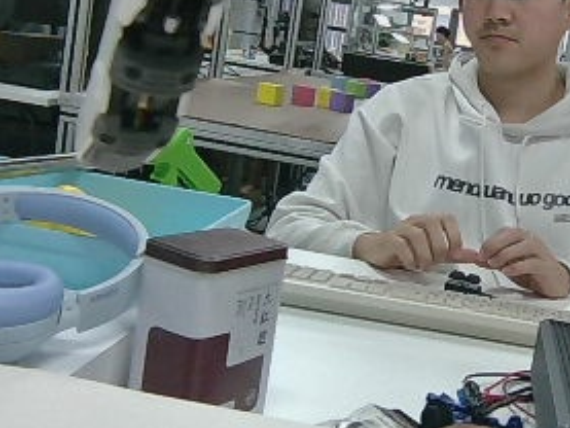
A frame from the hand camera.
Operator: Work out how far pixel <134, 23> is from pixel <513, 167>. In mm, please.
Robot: 936 mm
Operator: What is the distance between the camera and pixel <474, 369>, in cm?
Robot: 77.2 cm
